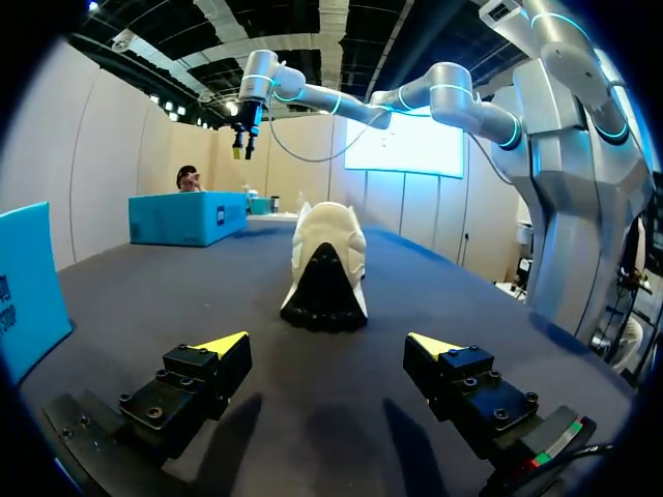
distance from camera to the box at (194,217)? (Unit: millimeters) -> roughly 467 millimeters
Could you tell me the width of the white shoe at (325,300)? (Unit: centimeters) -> roughly 7.3 centimeters
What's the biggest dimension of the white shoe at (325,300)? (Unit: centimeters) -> roughly 12.4 centimeters
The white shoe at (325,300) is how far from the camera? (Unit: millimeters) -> roughly 205 millimeters
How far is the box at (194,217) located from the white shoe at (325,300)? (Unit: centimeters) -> roughly 44.4 centimeters
